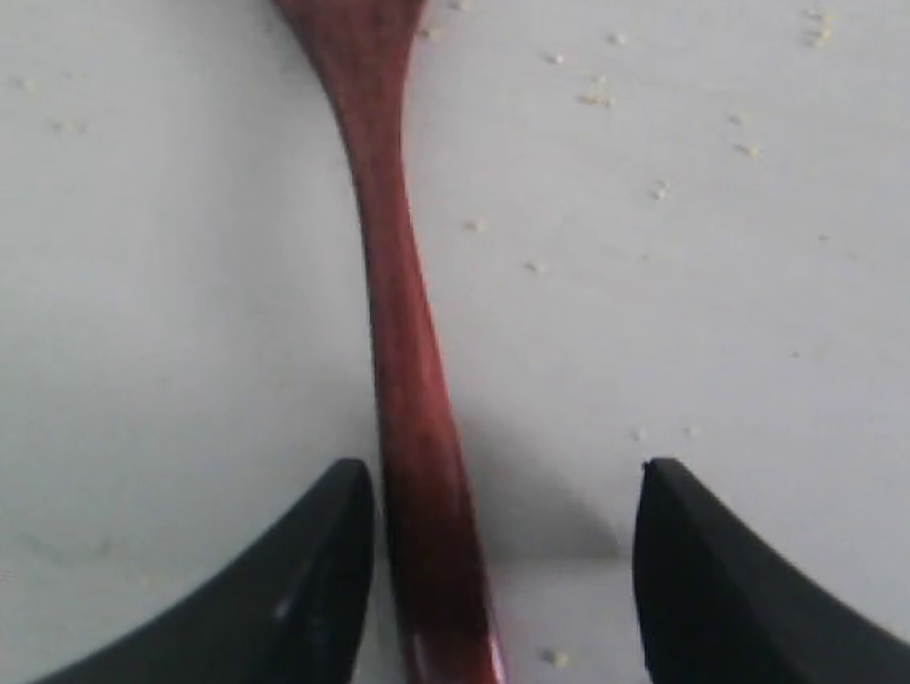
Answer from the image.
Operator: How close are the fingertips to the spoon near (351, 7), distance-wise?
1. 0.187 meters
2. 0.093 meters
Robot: 2
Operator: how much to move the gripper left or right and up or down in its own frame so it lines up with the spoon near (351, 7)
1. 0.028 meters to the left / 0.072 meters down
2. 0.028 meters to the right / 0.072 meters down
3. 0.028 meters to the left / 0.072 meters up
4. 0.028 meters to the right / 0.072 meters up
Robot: 3
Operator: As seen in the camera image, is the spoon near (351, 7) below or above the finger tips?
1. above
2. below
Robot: 1
